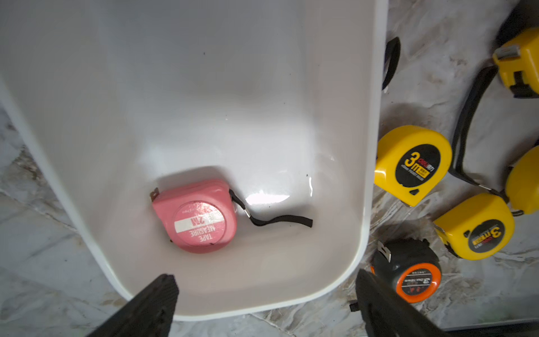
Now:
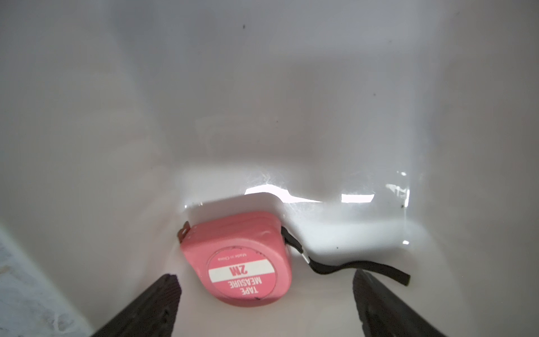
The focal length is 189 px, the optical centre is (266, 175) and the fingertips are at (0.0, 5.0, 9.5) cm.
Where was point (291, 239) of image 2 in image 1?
[236, 198]
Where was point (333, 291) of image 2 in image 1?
[266, 238]
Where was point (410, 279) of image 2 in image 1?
[313, 222]
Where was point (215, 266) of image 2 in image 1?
[180, 218]
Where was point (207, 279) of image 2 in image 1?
[173, 230]
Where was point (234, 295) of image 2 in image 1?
[194, 242]
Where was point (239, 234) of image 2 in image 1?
[198, 192]
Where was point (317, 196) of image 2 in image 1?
[254, 169]
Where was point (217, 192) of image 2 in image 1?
[181, 165]
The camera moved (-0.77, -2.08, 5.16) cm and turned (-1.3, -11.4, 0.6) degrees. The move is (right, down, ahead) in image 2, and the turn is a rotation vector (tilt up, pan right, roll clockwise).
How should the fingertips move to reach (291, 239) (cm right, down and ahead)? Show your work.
Same point in image 1: (236, 198)
Lens distortion: small
Corrected for the turn = (236, 198) rotated by (1.3, 11.4, -0.6) degrees = (274, 194)
Parallax in y = 194 − 239 = -45 px
Pixels from centre = 194 − 175 = 19 px
Depth = (focal length × move down − pixels from centre × move ahead) / parallax = (189 × (-2.08) − 19 × 5.16) / (-45) = (-393.12 − 98.04) / (-45) = -491.16 / (-45) = 10.9 cm
Right of the camera ≈ 1.4 cm
Down from the camera ≈ 3.4 cm
From the fingertips = (right, down, depth) − fingertips = (1.4, 3.4, 10.9) − (0.0, 5.0, 9.5) = (1.4, -1.6, 1.4) cm
If I closed now, would that point be between the fingertips? no
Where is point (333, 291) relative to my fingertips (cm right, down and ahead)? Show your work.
Same point in image 1: (266, 238)
Lens distortion: small
Corrected for the turn = (266, 238) rotated by (1.3, 11.4, -0.6) degrees = (305, 234)
Parallax in y = 234 − 291 = -57 px
Pixels from centre = 234 − 175 = 59 px
Depth = (focal length × move down − pixels from centre × move ahead) / parallax = (189 × (-2.08) − 59 × 5.16) / (-57) = (-393.12 − 304.44) / (-57) = -697.56 / (-57) = 12.2 cm
Right of the camera ≈ 4.3 cm
Down from the camera ≈ 7.0 cm
From the fingertips = (right, down, depth) − fingertips = (4.3, 7.0, 12.2) − (0.0, 5.0, 9.5) = (4.3, 2.0, 2.7) cm
If I closed now, would that point be between the fingertips? no
